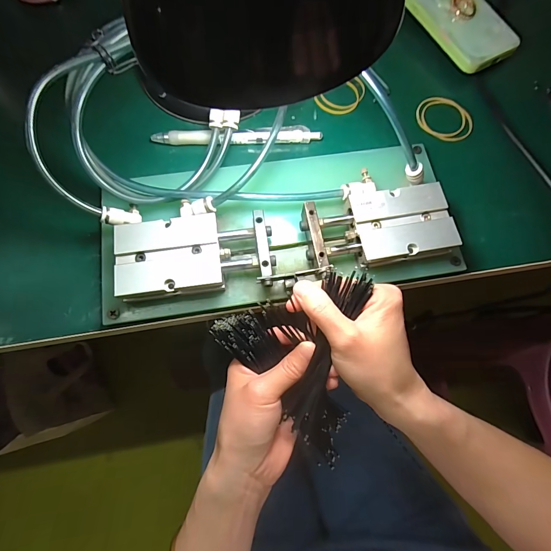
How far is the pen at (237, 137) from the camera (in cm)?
29.2
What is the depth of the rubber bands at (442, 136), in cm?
30.9
